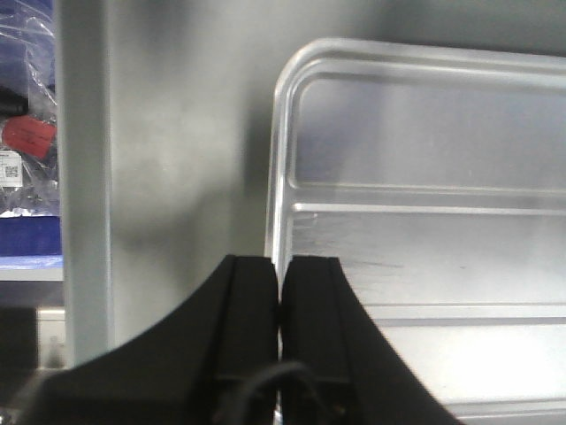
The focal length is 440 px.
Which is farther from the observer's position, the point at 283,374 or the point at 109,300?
the point at 109,300

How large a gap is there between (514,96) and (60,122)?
0.16 meters

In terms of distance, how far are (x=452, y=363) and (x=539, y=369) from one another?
0.04 m

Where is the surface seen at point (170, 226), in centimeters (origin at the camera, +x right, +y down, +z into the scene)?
(-3.9, 1.3, 16.6)

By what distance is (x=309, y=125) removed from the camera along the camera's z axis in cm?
15.8

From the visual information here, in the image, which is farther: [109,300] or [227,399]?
[109,300]

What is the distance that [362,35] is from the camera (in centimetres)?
15.9

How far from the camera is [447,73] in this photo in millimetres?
160

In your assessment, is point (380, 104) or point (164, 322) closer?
point (164, 322)

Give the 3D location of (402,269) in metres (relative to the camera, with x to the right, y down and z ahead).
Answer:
(0.051, 0.030, 0.171)

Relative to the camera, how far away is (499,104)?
0.537ft

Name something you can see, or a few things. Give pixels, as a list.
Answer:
- red label (27,134)

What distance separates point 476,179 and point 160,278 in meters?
0.13

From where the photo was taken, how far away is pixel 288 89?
15.4 centimetres

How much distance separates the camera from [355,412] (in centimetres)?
6.3

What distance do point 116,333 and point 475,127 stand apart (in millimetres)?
156

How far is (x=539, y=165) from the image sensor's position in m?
0.17

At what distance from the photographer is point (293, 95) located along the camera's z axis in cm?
15.4
